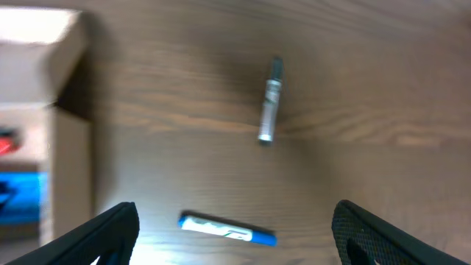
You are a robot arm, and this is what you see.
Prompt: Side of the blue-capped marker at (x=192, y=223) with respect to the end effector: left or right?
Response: Left

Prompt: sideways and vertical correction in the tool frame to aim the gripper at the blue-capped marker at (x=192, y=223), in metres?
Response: Left: 0.05 m, down: 0.17 m

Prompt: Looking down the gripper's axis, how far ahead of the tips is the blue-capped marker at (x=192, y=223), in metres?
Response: 0.16 m

